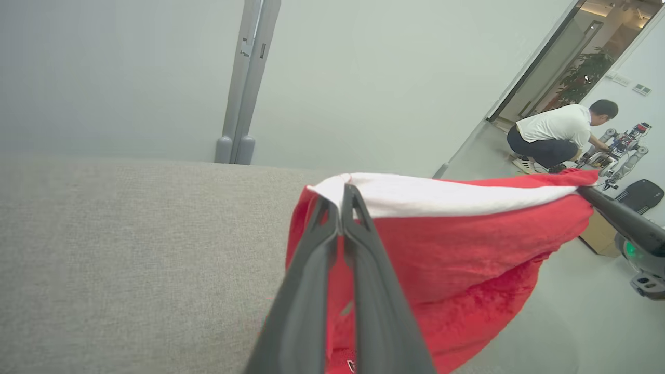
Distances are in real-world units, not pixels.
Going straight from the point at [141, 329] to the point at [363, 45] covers 0.730 metres.
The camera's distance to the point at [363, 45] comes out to 0.685 metres.
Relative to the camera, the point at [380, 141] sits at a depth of 0.958 metres.
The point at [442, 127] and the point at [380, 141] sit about 0.293 metres from each other.
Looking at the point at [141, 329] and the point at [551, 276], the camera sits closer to the point at [141, 329].
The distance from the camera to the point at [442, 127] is 1.038 metres.
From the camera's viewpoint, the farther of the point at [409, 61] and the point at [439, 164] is the point at [439, 164].
